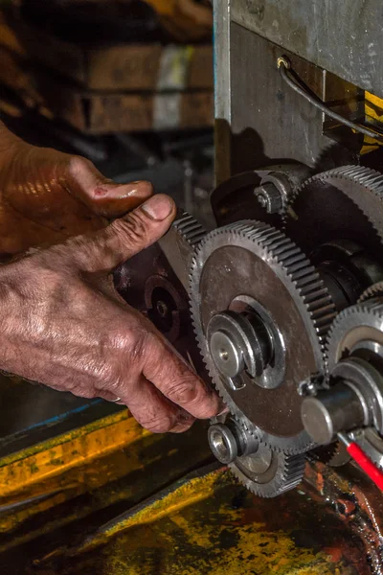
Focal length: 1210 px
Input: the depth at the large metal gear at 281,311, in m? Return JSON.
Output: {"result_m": 0.833}
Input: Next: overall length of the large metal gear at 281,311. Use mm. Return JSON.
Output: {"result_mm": 165}
